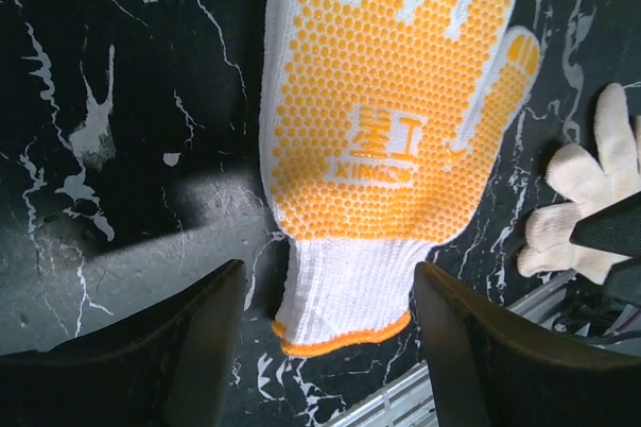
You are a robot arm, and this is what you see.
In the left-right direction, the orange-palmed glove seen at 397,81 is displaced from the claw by 0.026 m to the right.
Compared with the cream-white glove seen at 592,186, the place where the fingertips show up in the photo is lower.
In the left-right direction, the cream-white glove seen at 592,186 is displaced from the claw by 0.188 m to the right.
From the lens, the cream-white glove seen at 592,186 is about 0.297 m away.
